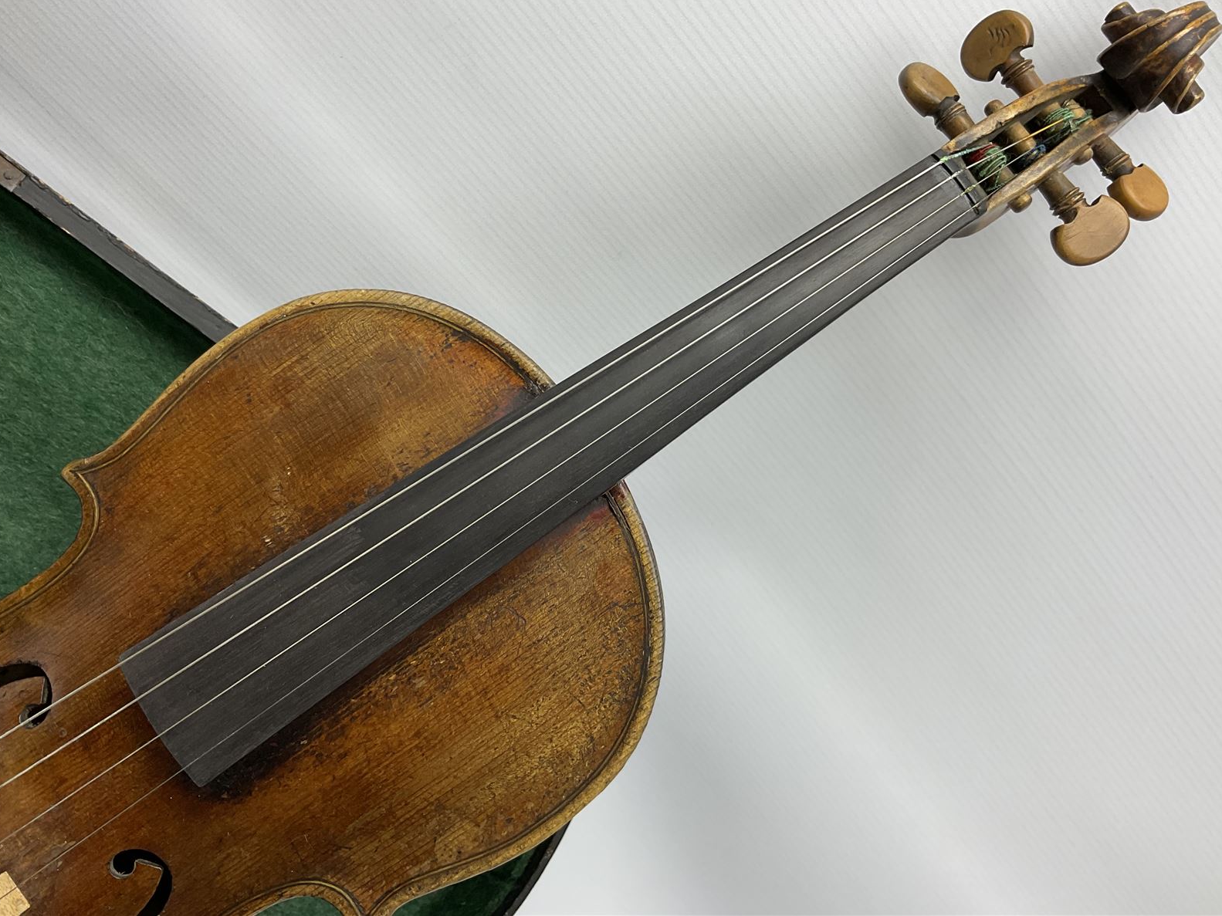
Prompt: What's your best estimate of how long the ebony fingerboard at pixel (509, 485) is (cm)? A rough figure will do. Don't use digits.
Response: Twenty-six centimetres

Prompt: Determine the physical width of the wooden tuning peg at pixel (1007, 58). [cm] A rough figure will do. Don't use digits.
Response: Two centimetres

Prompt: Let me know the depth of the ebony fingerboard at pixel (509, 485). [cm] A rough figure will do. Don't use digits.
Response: Twenty-eight centimetres

